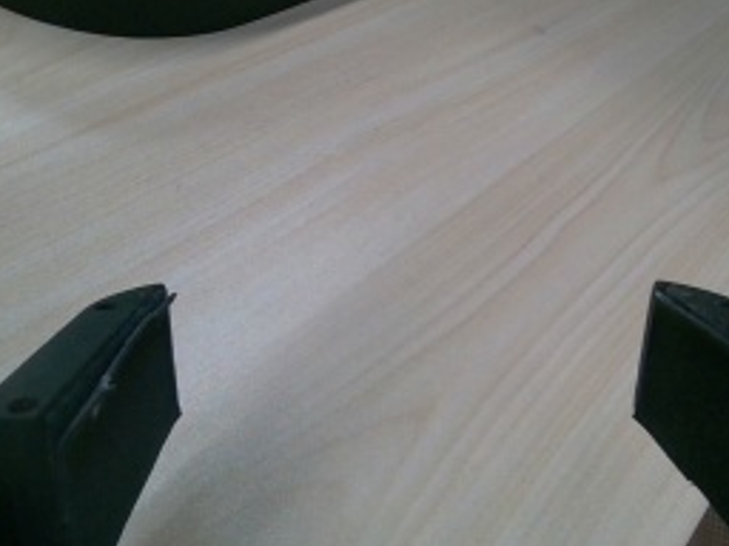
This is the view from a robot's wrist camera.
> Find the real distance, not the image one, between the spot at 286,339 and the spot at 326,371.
roughly 13 mm
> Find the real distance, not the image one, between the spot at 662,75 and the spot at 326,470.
roughly 230 mm
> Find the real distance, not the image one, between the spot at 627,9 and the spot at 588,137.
roughly 103 mm
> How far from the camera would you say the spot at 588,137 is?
234 mm.
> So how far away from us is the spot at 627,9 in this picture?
Looks like 294 mm.
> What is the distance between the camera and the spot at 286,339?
Approximately 156 mm.
